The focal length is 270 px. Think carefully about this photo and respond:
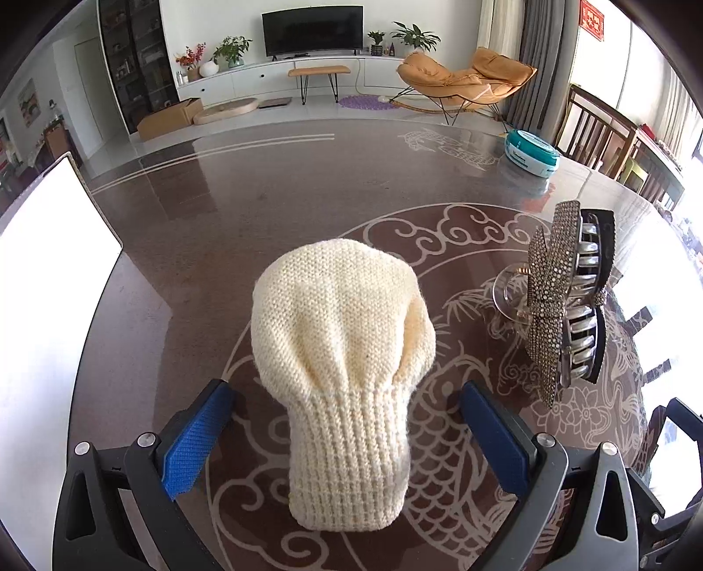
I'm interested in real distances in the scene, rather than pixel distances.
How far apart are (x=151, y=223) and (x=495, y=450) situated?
27.8 centimetres

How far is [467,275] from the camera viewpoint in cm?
15.0

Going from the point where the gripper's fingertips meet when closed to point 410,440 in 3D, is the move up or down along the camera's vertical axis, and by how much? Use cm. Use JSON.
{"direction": "down", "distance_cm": 2.3}

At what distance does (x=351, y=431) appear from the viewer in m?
0.07

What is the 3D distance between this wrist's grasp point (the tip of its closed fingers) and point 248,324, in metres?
0.06

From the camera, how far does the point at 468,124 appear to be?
1.54 meters

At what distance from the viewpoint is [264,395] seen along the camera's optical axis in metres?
0.12

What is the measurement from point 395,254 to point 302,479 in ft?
0.42

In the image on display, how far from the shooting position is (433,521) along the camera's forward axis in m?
0.08

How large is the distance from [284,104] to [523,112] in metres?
2.07

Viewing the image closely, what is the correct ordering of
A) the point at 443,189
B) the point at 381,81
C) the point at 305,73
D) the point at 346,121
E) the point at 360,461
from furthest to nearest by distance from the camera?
the point at 381,81 > the point at 305,73 > the point at 346,121 > the point at 443,189 > the point at 360,461

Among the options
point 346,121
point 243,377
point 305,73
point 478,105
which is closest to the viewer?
point 243,377

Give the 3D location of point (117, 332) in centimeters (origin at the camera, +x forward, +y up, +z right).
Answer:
(13.0, -1.8, -14.8)

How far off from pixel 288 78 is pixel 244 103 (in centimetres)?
45.0

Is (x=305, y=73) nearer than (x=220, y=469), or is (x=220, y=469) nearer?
(x=220, y=469)

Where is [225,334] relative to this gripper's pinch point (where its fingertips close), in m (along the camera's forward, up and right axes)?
(0.000, 0.020, -0.062)

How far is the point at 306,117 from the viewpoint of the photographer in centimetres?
158.1

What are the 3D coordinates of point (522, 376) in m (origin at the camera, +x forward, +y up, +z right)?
(0.116, -0.037, 0.093)

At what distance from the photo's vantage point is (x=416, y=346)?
0.280ft

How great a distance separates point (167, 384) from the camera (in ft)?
0.38

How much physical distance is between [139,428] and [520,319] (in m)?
0.22

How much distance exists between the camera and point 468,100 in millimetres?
1092

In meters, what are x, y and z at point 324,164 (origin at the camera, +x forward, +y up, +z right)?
(0.219, 0.126, -0.018)

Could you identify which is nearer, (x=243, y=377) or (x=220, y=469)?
(x=220, y=469)

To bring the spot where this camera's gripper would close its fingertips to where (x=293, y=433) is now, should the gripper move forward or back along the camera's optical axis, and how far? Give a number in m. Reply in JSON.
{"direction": "back", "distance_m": 0.049}

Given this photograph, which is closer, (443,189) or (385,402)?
(385,402)

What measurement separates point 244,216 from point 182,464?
16.6 cm
